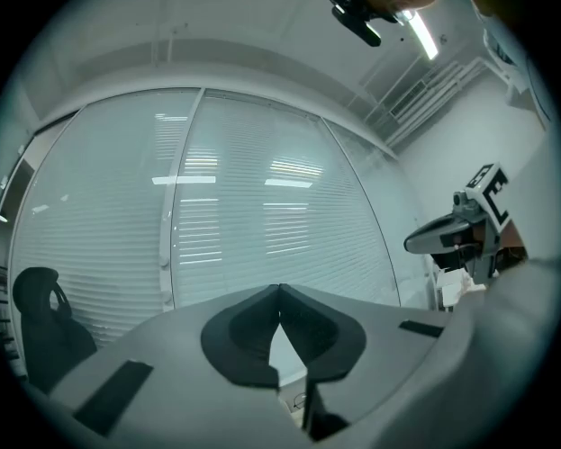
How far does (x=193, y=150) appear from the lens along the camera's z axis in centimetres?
42.3

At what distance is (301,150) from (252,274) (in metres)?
0.69

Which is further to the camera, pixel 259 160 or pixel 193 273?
pixel 259 160

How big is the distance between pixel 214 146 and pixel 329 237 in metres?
0.60

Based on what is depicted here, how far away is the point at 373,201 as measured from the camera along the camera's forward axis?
862mm

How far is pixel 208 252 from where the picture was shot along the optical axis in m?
0.33

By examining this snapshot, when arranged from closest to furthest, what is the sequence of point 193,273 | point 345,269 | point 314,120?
point 193,273 → point 345,269 → point 314,120

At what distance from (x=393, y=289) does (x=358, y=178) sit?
0.77 meters

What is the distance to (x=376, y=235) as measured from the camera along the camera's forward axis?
72.2 cm

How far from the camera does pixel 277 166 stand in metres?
0.57

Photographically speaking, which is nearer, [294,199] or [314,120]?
[294,199]

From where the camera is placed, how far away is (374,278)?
57.6 centimetres

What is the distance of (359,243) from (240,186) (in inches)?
23.65

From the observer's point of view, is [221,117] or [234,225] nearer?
[234,225]

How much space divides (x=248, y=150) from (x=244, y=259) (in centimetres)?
45.3

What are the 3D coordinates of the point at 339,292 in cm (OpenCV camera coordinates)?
(21.9, 25.8, 45.6)

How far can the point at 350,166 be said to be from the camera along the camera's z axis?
91.4cm

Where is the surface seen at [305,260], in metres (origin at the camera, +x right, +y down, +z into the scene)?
(0.086, 0.123, 0.451)

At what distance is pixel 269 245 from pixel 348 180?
70.4 cm

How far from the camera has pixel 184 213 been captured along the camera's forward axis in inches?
13.36

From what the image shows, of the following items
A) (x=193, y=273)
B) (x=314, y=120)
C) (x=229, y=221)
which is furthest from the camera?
(x=314, y=120)

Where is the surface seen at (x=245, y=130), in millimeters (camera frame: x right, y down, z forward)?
(-175, -467, 586)

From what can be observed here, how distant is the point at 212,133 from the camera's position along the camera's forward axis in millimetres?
493
